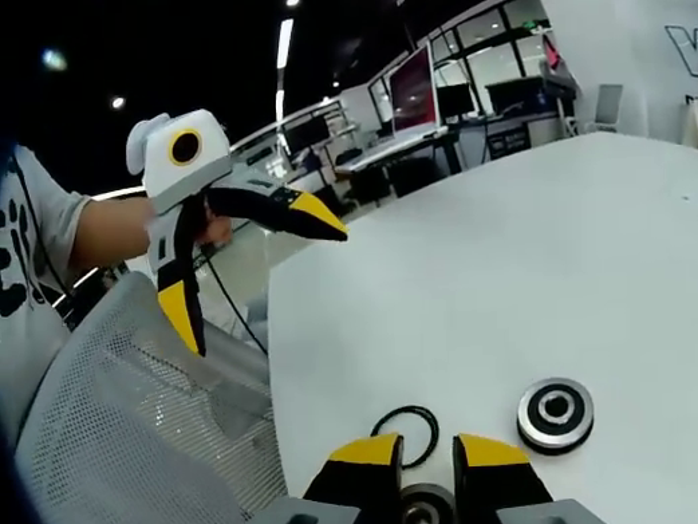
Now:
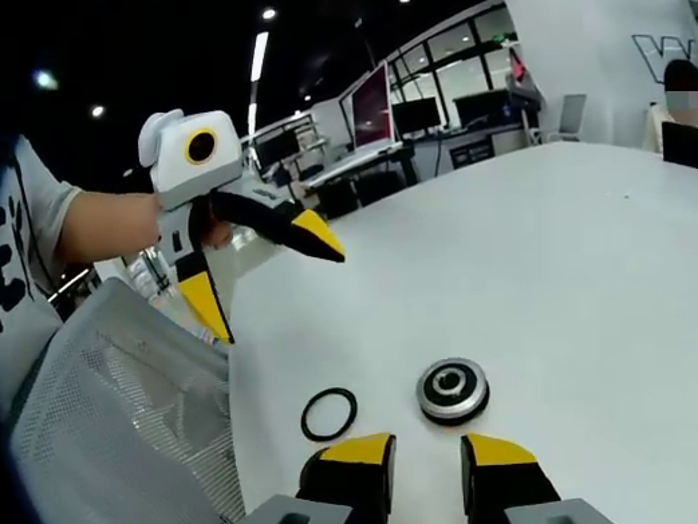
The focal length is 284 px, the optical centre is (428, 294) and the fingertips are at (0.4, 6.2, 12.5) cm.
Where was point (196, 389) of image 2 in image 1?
[224, 387]
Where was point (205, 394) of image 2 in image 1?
[235, 392]
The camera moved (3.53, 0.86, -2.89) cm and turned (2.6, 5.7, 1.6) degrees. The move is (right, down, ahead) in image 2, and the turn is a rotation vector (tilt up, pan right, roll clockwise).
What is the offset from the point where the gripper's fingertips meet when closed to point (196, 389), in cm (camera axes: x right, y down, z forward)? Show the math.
In image 1: (224, 387)
Lens distortion: too large to triangulate
Depth ~ 20.5 cm
Right of the camera ~ -23.7 cm
Down from the camera ~ 9.7 cm
From the fingertips = (right, down, depth) - fingertips = (-23.7, 9.7, 20.5) - (0.4, 6.2, 12.5) = (-24.1, 3.5, 8.0) cm
Between the fingers? no
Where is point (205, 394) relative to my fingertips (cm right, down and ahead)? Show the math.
In image 1: (235, 392)
Lens distortion: too large to triangulate
Depth ~ 21.1 cm
Right of the camera ~ -22.9 cm
Down from the camera ~ 10.3 cm
From the fingertips = (right, down, depth) - fingertips = (-22.9, 10.3, 21.1) - (0.4, 6.2, 12.5) = (-23.3, 4.1, 8.6) cm
Between the fingers? no
